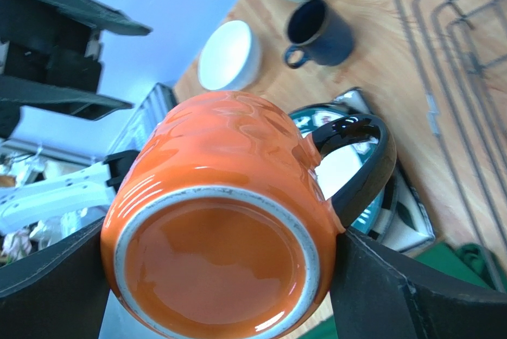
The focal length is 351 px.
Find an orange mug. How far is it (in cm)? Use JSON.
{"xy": [218, 225], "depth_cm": 11.0}
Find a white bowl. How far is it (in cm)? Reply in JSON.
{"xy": [228, 57], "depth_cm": 62.5}
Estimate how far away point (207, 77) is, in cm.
61.3
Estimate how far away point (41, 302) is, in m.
0.085
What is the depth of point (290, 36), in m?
0.458
